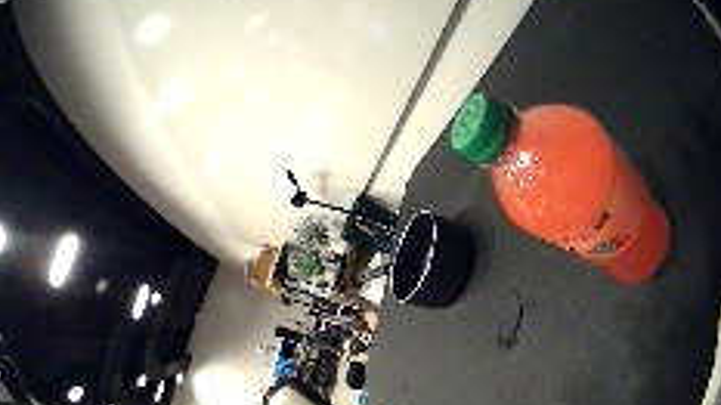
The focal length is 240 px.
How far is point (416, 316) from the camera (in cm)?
54.9
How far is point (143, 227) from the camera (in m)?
3.760
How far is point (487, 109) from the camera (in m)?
0.085
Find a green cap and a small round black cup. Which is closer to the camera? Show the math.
Green cap: at (481, 128), depth ≈ 8.7 cm
Small round black cup: at (431, 261), depth ≈ 39.0 cm
Compare the depths: 8.7 < 39.0
Closer to the camera: green cap
